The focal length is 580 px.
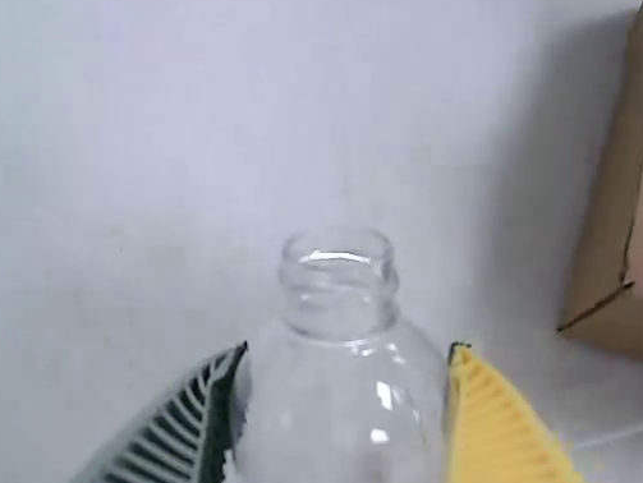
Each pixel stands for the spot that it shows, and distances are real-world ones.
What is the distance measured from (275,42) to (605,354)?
17.0 centimetres

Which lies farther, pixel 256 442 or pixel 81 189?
pixel 81 189

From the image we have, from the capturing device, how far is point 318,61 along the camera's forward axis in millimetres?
235

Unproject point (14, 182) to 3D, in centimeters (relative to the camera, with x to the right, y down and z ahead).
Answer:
(-12.2, -2.4, 22.9)

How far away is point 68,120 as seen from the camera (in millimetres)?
236

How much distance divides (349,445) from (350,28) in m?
0.177

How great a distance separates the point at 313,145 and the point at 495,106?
0.230ft

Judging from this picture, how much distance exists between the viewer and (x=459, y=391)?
0.112m

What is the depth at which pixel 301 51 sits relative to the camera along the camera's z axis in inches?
9.34

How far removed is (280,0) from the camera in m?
0.246

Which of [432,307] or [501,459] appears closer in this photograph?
[501,459]

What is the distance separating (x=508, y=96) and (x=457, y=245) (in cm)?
6.4

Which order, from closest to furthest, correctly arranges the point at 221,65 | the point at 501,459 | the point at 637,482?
1. the point at 501,459
2. the point at 637,482
3. the point at 221,65

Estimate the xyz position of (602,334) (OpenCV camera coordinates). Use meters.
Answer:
(0.088, 0.029, 0.183)

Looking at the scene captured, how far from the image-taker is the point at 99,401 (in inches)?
7.74

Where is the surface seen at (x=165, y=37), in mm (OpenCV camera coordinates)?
(-65, -85, 245)

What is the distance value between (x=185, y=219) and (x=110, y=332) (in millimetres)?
50

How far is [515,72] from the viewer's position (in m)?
0.228

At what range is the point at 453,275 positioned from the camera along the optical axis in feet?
0.667

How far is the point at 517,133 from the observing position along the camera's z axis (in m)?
0.219

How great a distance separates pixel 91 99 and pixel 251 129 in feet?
0.227

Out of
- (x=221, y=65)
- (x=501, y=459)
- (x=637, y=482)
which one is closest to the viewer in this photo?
(x=501, y=459)
